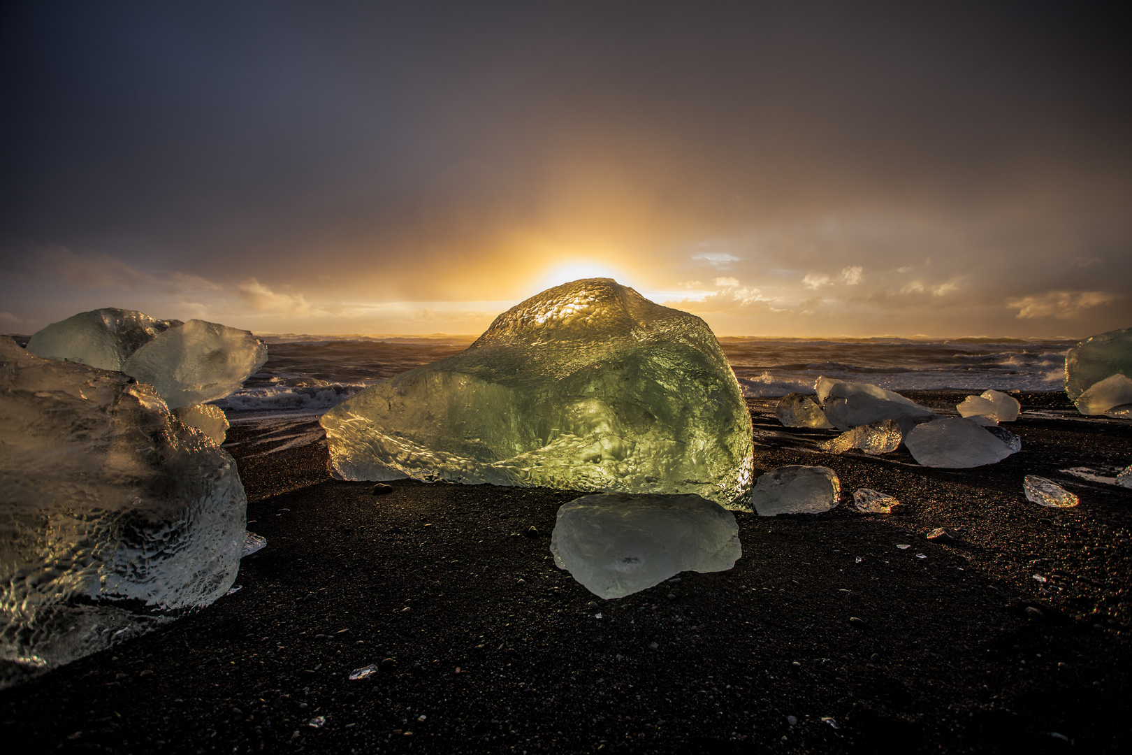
[request] What distance is the small ice fragment at pixel column 641, row 539 from the camera at, in millimeters? Number only.
[reply] 1041
[request] Camera distance of the translucent ice chunk at pixel column 562, row 404, in millimeters? Number only.
[reply] 1317
[request] What depth does the camera see pixel column 159, row 512 at, in millimeters? Number only.
[reply] 925
[request] For my depth test, please say which of pixel column 666, row 478 and pixel column 198, row 603 is the farther object.
[reply] pixel column 666, row 478
[request] Checking: how far is pixel column 18, row 410 from my camera right now, in millimeters? Number only.
[reply] 893
[request] Please estimate how far pixel column 666, row 478 lies from the translucent ice chunk at pixel column 562, row 404. Give it in millimeters. Number only.
[reply] 303
[request] dist pixel column 18, row 410 to the small ice fragment at pixel column 641, row 539, in millimeters? Number only.
[reply] 1078
